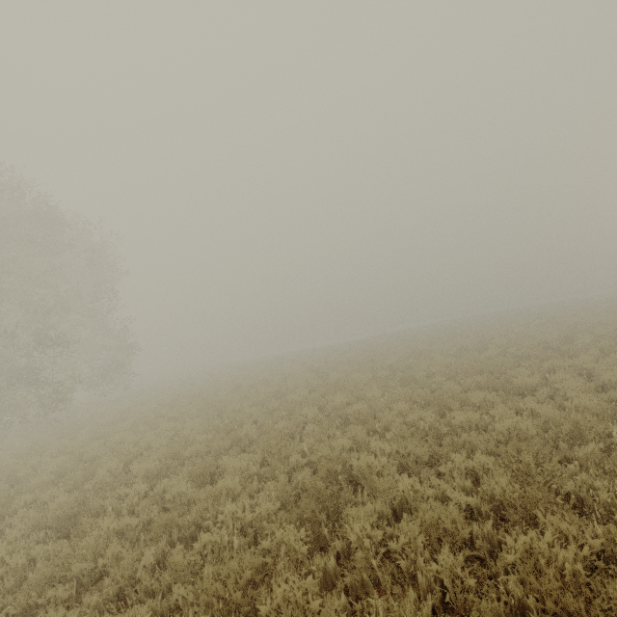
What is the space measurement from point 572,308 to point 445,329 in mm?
11334

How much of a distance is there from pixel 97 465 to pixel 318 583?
8020 millimetres

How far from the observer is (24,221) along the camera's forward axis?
17703 millimetres

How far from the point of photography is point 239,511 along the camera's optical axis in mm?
5047

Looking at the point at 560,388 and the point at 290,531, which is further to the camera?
the point at 560,388

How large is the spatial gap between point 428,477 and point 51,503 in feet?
27.1

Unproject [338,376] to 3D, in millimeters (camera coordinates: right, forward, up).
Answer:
(1595, 16203, -3570)

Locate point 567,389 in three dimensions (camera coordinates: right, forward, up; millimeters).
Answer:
(6857, 8172, -2158)

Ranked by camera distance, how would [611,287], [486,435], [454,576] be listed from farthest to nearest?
[611,287], [486,435], [454,576]

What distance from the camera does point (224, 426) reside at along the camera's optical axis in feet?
34.3

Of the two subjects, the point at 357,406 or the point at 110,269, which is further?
the point at 110,269

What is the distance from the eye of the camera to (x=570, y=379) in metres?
8.59

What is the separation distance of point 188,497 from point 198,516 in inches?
33.2

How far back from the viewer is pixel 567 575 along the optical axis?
9.62 ft

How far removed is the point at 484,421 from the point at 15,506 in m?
11.5

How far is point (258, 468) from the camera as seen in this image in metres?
7.08

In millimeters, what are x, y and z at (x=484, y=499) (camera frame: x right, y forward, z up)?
(2627, 4605, -2857)

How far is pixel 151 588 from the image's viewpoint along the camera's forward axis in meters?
4.27

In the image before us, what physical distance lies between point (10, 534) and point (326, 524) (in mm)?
6302

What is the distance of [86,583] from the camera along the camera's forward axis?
4.74m

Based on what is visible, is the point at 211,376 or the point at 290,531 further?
the point at 211,376

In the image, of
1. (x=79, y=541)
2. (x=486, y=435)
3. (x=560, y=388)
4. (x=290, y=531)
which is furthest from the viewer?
(x=560, y=388)

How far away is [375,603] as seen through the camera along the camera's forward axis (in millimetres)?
3555
